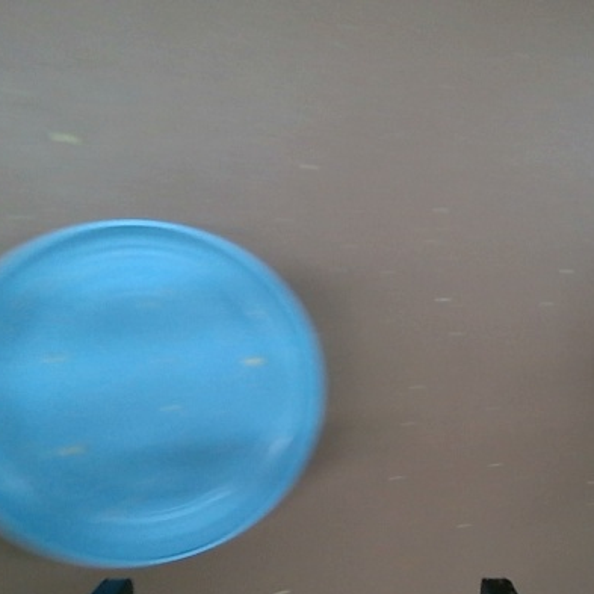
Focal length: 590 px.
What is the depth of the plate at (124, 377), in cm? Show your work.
Real size ≈ 19.8 cm
Edges: (115, 566), (131, 220)
Size in the image = √((131 - 115)² + (566 - 220)²) = 346 px
Depth = focal length · real size / size in the image = 590 · 19.8 / 346 = 33.8 cm
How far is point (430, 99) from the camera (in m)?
0.36
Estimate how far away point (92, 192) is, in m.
0.31
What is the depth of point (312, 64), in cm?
33.2
